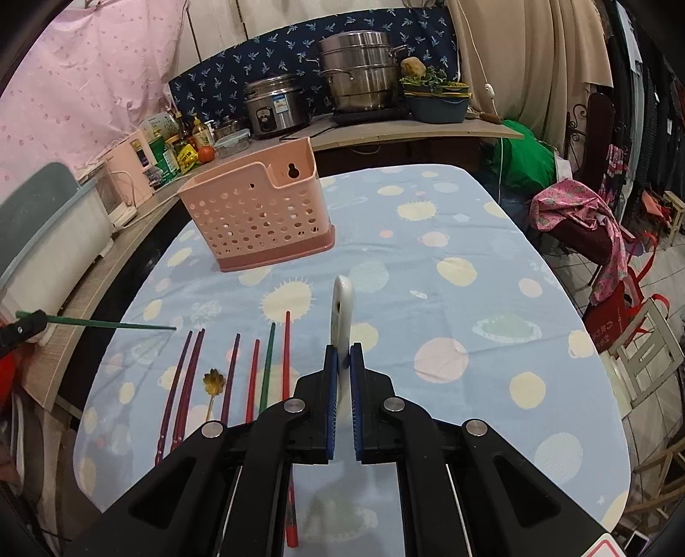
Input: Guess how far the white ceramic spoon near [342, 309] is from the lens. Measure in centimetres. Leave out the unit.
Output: 10.5
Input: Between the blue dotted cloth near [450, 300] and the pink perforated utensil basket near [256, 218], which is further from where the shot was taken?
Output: pink perforated utensil basket
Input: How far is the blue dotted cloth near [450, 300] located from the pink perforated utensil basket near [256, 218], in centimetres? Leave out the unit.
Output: 25.0
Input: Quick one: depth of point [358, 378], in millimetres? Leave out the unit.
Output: 88
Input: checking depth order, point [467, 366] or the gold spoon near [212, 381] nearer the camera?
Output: point [467, 366]
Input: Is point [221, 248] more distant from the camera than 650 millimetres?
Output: Nope.
